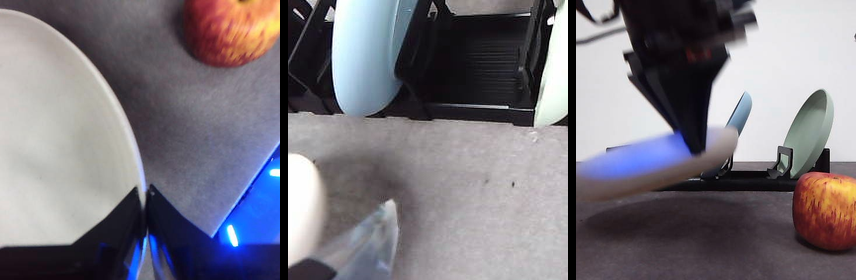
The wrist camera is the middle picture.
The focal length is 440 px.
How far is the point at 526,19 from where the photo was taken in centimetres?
41.2

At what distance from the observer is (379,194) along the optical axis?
0.422 m

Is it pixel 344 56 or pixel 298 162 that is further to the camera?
pixel 298 162

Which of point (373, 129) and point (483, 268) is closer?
point (483, 268)

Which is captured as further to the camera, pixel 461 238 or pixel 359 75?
pixel 461 238

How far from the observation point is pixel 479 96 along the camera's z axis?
41.3cm

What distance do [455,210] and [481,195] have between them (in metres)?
0.025

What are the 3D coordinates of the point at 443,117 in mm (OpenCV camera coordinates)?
(15, -22, 422)

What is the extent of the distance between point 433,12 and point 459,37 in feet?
0.121

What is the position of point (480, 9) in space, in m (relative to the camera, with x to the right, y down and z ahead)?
(0.055, -0.139, 0.468)

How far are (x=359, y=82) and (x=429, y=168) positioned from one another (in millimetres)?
116

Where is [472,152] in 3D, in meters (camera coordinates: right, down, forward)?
(0.039, 0.012, 0.396)

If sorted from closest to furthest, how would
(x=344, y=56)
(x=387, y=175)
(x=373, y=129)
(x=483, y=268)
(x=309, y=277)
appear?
(x=309, y=277) → (x=344, y=56) → (x=483, y=268) → (x=387, y=175) → (x=373, y=129)

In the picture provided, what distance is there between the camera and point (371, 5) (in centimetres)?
29.5

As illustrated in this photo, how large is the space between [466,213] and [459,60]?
157 millimetres

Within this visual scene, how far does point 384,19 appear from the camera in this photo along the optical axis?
1.013ft

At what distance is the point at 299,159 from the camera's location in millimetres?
400

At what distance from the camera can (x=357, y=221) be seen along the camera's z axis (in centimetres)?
42.0

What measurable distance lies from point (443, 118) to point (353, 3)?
0.162 m

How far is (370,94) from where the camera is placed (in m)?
0.353

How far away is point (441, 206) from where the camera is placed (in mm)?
386

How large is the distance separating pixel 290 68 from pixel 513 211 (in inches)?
9.63

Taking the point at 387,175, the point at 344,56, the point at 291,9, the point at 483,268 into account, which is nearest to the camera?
the point at 344,56
